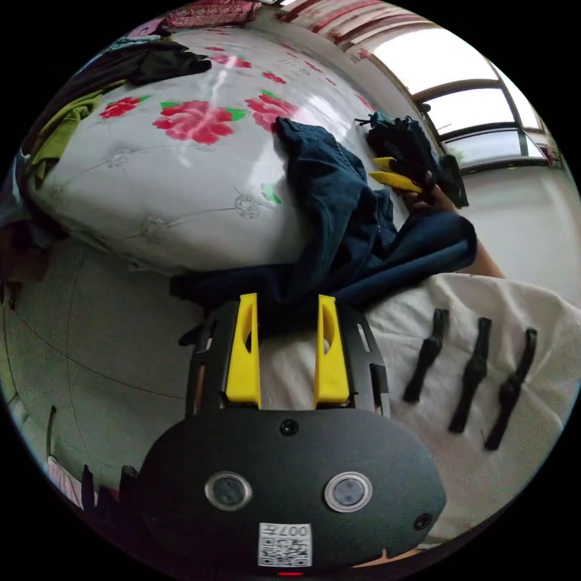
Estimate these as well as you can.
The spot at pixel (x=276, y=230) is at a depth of 22 centimetres.
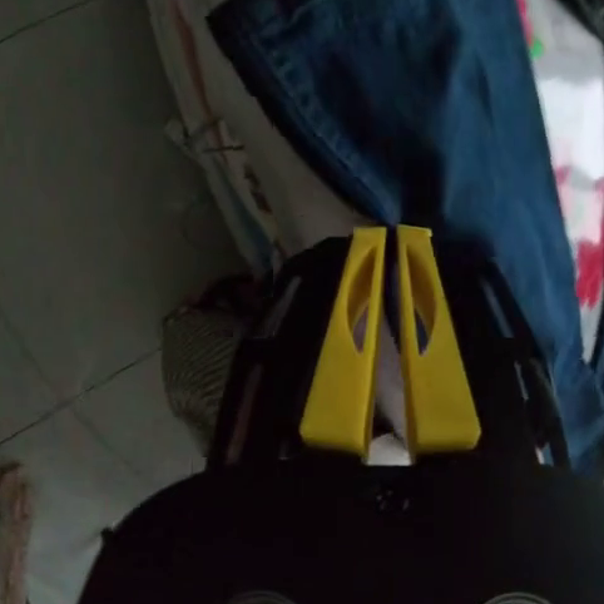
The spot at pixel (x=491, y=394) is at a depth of 7 centimetres.
